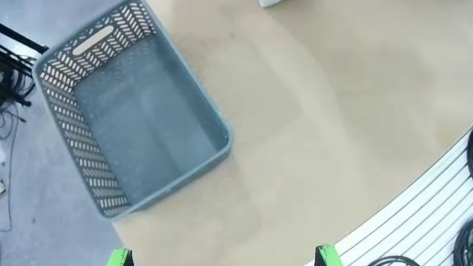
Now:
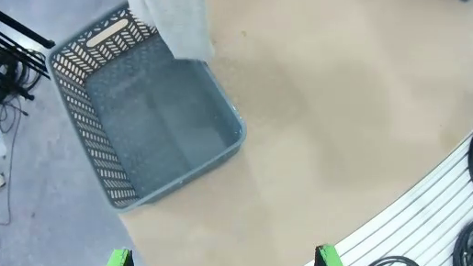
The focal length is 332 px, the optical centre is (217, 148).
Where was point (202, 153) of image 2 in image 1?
[192, 158]
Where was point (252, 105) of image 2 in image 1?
[242, 108]
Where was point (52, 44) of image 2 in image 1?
[45, 50]
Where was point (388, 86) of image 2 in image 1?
[381, 84]
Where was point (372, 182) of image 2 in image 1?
[367, 182]
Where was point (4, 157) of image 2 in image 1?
[3, 164]
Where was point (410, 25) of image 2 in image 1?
[403, 20]
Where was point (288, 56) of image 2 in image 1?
[278, 56]
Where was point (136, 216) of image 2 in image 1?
[128, 223]
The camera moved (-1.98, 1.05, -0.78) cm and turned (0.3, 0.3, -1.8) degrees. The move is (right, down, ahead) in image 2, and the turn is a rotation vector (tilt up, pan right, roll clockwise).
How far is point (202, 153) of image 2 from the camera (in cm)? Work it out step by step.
Match in image 1: (192, 158)
Lens distortion: small
With the camera's turn undone = (192, 158) rotated by (-0.3, -0.3, 1.8) degrees = (190, 159)
Shift in x = 190 - 202 = -12 px
Pixels from centre = 190 - 217 = -27 px
Depth = (focal length * move right - pixels from centre * move ahead) / shift = (332 * (-1.98) - (-27) * (-0.78)) / (-12) = (-657.36 - 21.06) / (-12) = -678.42 / (-12) = 56.5 cm
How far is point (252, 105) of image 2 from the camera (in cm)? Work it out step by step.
Match in image 1: (242, 108)
Lens distortion: small
With the camera's turn undone = (242, 108) rotated by (-0.3, -0.3, 1.8) degrees = (241, 111)
Shift in x = 241 - 252 = -11 px
Pixels from centre = 241 - 217 = 24 px
Depth = (focal length * move right - pixels from centre * move ahead) / shift = (332 * (-1.98) - 24 * (-0.78)) / (-11) = (-657.36 - (-18.72)) / (-11) = -638.64 / (-11) = 58.1 cm
